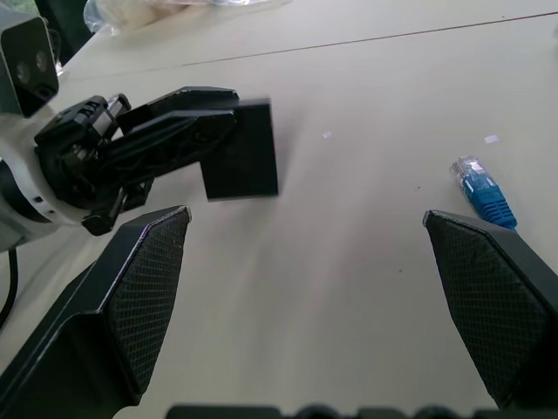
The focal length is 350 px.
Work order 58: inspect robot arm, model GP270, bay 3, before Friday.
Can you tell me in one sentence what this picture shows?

Two black gripper fingers reach over a pale tabletop, with a blue-and-clear connector on the right and part of another robotic arm on the left.

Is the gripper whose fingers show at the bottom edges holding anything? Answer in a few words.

No, nothing

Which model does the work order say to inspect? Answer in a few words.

Model GP270

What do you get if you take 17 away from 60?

Taking 17 away from 60 leaves 43.

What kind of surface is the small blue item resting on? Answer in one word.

Table

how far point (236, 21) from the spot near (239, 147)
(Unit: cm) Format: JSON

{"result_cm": 35.4}

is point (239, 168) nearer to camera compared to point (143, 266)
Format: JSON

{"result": false}

